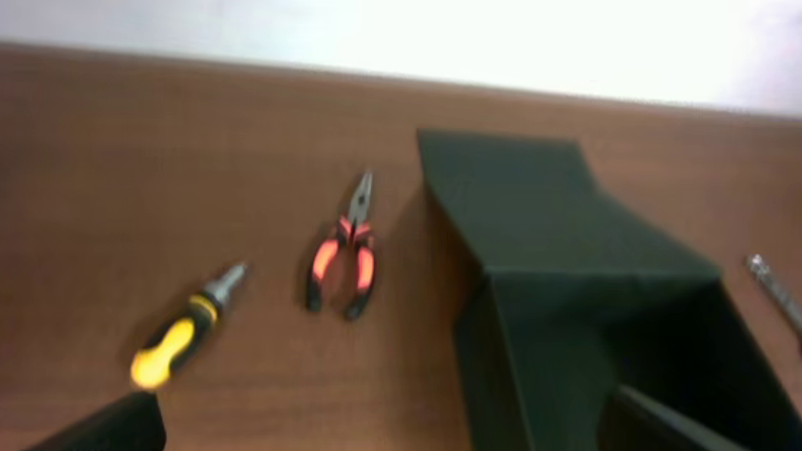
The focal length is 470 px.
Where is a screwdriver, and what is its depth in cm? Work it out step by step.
Location: (173, 343)
Endpoints: (134, 383), (245, 272)
Size in pixels = sqrt((245 - 134)^2 + (383 - 272)^2) = 157 px
Actual size ≈ 11.1 cm
Distance from the camera = focal length * actual size / size in pixels = 470 * 11.1 / 157 = 33.2 cm
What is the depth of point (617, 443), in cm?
8.9
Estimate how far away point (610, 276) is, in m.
0.345
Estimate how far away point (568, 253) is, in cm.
35.9
